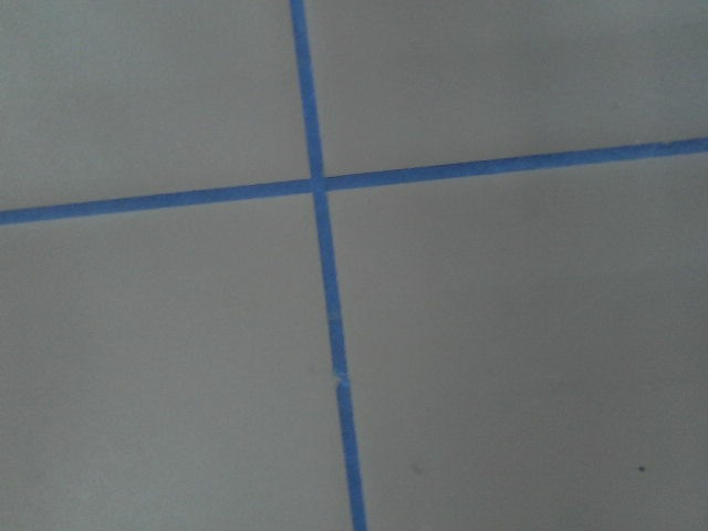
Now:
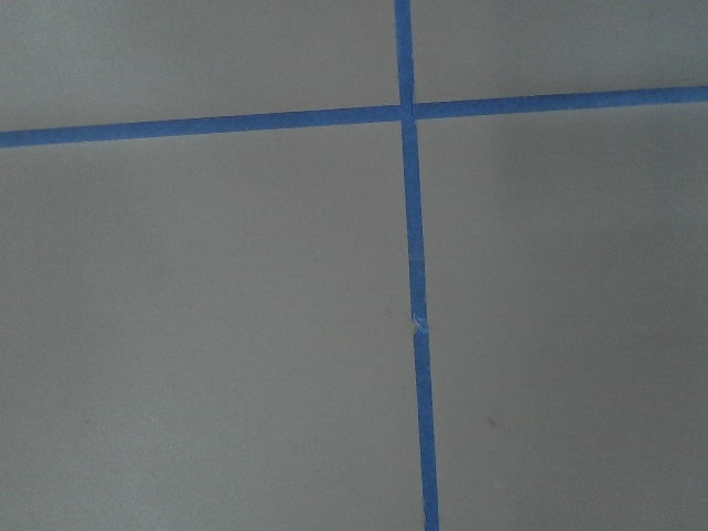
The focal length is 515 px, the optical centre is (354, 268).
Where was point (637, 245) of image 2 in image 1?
[539, 297]
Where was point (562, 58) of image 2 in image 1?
[459, 129]
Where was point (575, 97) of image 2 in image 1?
[473, 164]
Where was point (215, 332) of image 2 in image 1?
[150, 395]
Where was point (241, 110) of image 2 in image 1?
[166, 189]
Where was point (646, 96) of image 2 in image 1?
[539, 160]
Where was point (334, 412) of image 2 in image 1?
[265, 465]
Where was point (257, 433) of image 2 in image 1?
[193, 488]
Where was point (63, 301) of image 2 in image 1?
[9, 371]
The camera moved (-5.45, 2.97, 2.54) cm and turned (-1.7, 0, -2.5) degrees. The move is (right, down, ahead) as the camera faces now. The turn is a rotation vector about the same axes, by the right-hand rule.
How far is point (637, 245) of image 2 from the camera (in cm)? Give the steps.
Same point in image 1: (539, 297)
Lens distortion: small
With the camera's turn undone = (539, 297) rotated by (1.7, 0, 2.5) degrees = (538, 290)
Shift in x = 538 - 637 = -99 px
Pixels from centre = 538 - 354 = 184 px
Depth = (focal length × move right - pixels from centre × move ahead) / shift = (515 × (-5.45) - 184 × 2.54) / (-99) = (-2806.75 - 467.36) / (-99) = -3274.11 / (-99) = 33.1 cm
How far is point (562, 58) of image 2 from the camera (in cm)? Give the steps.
Same point in image 1: (459, 129)
Lens distortion: small
With the camera's turn undone = (459, 129) rotated by (1.7, 0, 2.5) degrees = (466, 117)
Shift in x = 466 - 562 = -96 px
Pixels from centre = 466 - 354 = 112 px
Depth = (focal length × move right - pixels from centre × move ahead) / shift = (515 × (-5.45) - 112 × 2.54) / (-96) = (-2806.75 - 284.48) / (-96) = -3091.23 / (-96) = 32.2 cm
